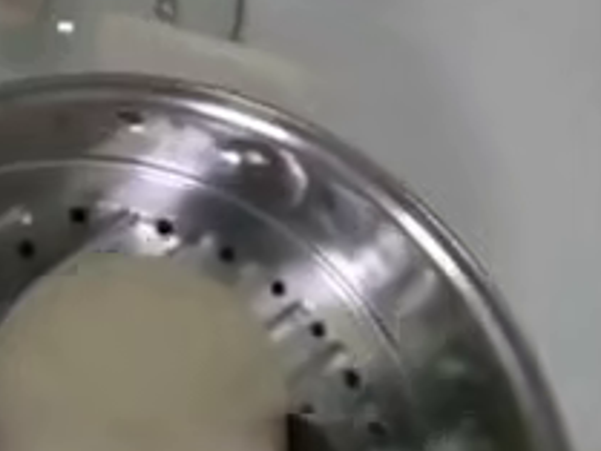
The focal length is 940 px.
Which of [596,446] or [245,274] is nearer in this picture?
[245,274]

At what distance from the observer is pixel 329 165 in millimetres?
322

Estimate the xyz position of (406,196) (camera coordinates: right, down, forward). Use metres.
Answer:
(0.033, -0.010, 0.325)

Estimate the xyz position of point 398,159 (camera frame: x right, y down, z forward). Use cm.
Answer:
(5.4, -4.0, 58.7)

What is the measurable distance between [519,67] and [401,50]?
81mm

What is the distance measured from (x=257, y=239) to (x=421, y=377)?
0.250 feet

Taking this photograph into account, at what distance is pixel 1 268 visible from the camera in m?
0.333

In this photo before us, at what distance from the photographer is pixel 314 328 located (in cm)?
36.7

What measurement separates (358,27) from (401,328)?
29.4 centimetres

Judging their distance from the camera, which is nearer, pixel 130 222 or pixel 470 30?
pixel 130 222

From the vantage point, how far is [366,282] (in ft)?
1.157

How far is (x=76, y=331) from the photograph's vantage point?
0.235 m

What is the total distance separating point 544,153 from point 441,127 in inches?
2.76

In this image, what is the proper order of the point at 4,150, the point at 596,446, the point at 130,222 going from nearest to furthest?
the point at 4,150 → the point at 130,222 → the point at 596,446

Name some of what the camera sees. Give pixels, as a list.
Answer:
- steamed baozi (122,392)

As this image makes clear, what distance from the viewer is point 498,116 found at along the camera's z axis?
2.041 feet

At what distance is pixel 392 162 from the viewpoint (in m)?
0.585

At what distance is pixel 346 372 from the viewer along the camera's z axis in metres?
0.366
